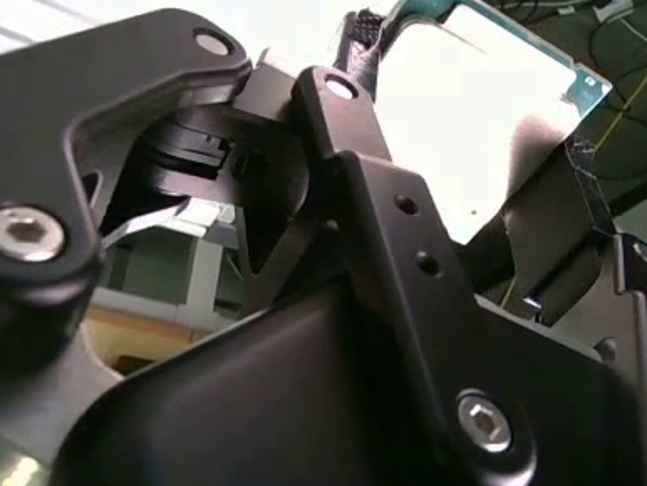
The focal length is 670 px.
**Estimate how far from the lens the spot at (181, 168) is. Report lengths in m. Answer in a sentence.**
The spot at (181, 168) has a depth from the camera of 0.115 m.

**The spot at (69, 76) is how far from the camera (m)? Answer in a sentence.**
The camera depth at the spot at (69, 76) is 0.085 m.

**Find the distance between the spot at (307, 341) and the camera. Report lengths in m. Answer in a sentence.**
In this image, the depth of the spot at (307, 341) is roughly 0.076 m.

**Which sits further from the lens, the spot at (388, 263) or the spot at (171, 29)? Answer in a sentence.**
In terms of distance to the camera, between the spot at (171, 29) and the spot at (388, 263) the larger belongs to the spot at (171, 29).

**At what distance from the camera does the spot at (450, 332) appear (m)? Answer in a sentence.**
Measured from the camera, the spot at (450, 332) is 0.076 m away.

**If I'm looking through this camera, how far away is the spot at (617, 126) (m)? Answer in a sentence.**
As far as I can tell, the spot at (617, 126) is 1.683 m from the camera.

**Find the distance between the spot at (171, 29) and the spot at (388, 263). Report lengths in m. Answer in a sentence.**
The distance separating the spot at (171, 29) and the spot at (388, 263) is roughly 0.052 m.

